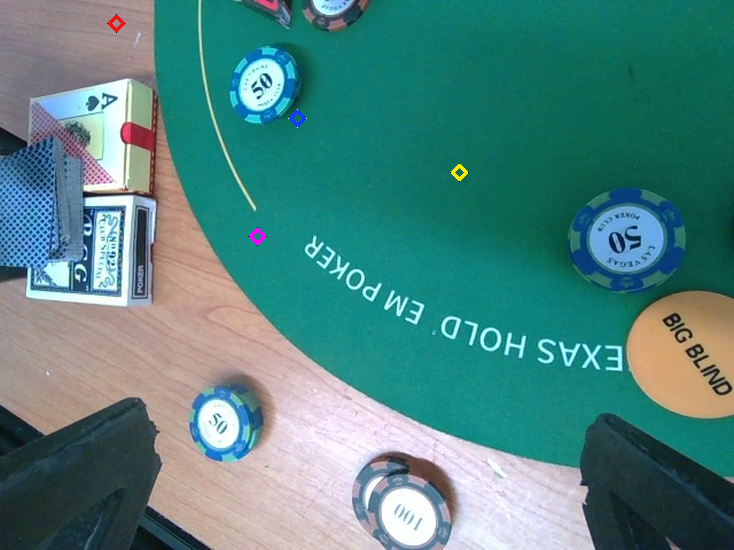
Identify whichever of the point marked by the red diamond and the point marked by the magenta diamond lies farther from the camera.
the point marked by the red diamond
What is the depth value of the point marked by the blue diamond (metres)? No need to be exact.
0.24 metres
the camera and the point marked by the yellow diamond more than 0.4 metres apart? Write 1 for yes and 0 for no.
0
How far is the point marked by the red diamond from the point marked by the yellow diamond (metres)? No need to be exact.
0.25 metres
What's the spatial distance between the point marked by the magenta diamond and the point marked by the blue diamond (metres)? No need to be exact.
0.07 metres
